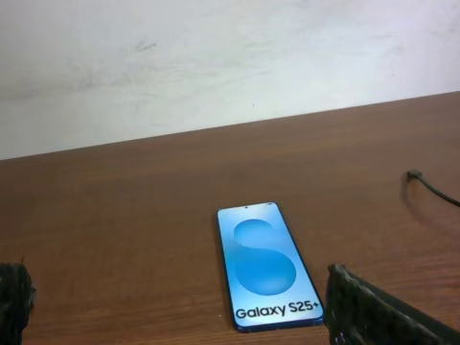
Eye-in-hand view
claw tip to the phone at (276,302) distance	20.7cm
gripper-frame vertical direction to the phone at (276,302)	down
